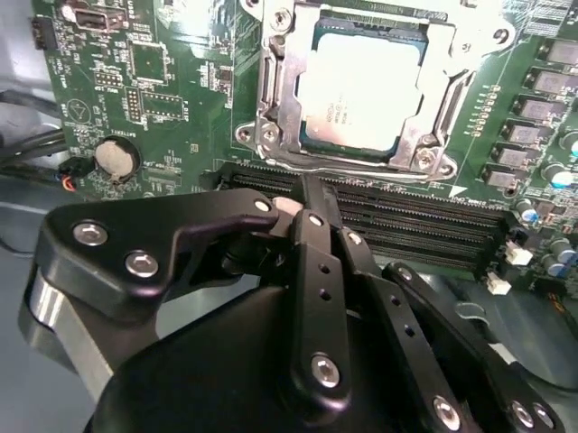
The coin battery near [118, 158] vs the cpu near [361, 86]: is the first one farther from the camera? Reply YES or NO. YES
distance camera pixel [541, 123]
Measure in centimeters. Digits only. 15
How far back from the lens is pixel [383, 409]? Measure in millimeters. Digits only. 69
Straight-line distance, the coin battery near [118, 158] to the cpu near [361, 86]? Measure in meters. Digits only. 0.12
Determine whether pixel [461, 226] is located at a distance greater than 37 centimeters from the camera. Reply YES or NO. NO
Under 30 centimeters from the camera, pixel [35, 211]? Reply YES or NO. YES
